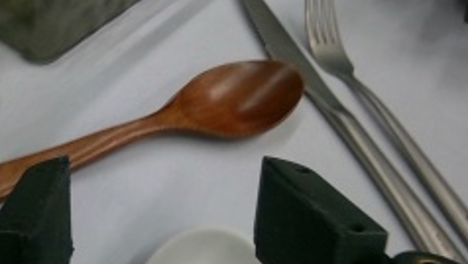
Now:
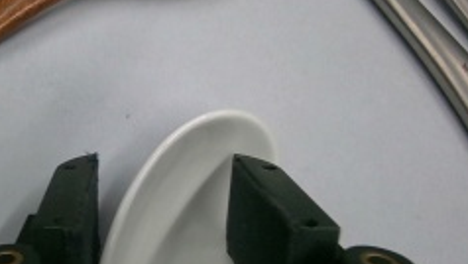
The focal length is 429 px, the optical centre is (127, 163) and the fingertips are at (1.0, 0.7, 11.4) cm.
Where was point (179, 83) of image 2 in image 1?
[218, 217]
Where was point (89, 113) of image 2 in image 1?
[148, 230]
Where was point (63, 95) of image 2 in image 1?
[130, 213]
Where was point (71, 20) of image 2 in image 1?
[141, 156]
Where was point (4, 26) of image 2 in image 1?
[95, 155]
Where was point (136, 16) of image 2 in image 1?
[189, 159]
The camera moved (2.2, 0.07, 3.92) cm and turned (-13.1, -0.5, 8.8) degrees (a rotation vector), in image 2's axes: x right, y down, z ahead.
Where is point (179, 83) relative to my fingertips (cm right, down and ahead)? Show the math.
Same point in image 1: (218, 217)
Lens distortion: small
With the camera's turn undone = (218, 217) rotated by (13.1, 0.5, -8.8) degrees = (222, 104)
Disparity in x = 222 - 179 = 43 px
Pixels from centre = 222 - 127 = 95 px
Depth = (focal length * move right - pixels from centre * move ahead) / disparity = (429 * 2.2 - 95 * 3.92) / 43 = (943.8 - 372.4) / 43 = 571.4 / 43 = 13.3 cm
Right of the camera = (x - centre x) * depth / focal length = (179 - 127) * 13.3 / 429 = 1.6 cm
Down from the camera = (y - centre y) * depth / focal length = (83 - 163) * 13.3 / 429 = -2.5 cm
From the fingertips = (right, down, depth) - fingertips = (1.6, -2.5, 13.3) - (1.0, 0.7, 11.4) = (0.6, -3.2, 1.9) cm
Between the fingers? no
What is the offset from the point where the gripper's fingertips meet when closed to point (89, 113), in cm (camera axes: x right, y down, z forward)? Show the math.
Same point in image 1: (148, 230)
Lens distortion: small
With the camera's turn undone = (148, 230) rotated by (13.1, 0.5, -8.8) degrees = (154, 127)
Disparity in x = 154 - 89 = 65 px
Pixels from centre = 154 - 127 = 27 px
Depth = (focal length * move right - pixels from centre * move ahead) / disparity = (429 * 2.2 - 27 * 3.92) / 65 = (943.8 - 105.84) / 65 = 837.96 / 65 = 12.9 cm
Right of the camera = (x - centre x) * depth / focal length = (89 - 127) * 12.9 / 429 = -1.1 cm
Down from the camera = (y - centre y) * depth / focal length = (113 - 163) * 12.9 / 429 = -1.5 cm
From the fingertips = (right, down, depth) - fingertips = (-1.1, -1.5, 12.9) - (1.0, 0.7, 11.4) = (-2.1, -2.2, 1.5) cm
Between the fingers? no
